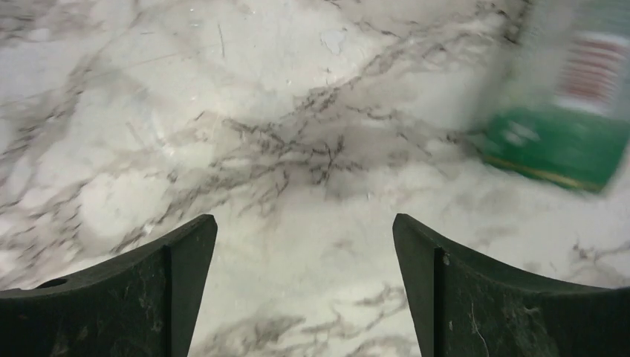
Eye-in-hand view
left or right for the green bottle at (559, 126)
Right

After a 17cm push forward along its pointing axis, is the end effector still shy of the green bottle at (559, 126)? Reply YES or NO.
NO

